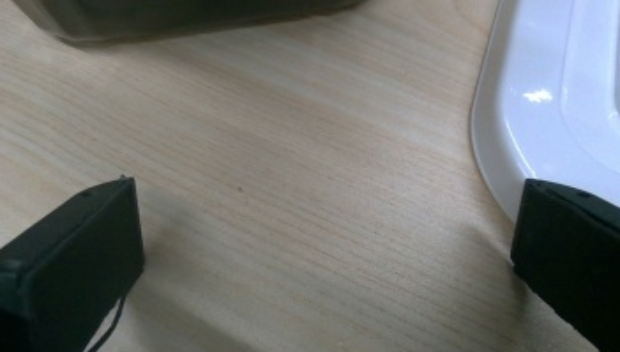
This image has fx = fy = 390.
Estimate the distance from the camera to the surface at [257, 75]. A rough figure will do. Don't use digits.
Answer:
Twelve centimetres
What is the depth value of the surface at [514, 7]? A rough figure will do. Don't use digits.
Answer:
Thirteen centimetres
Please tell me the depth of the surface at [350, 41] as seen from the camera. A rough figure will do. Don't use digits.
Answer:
Thirteen centimetres
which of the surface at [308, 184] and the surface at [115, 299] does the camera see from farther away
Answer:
The surface at [308, 184]
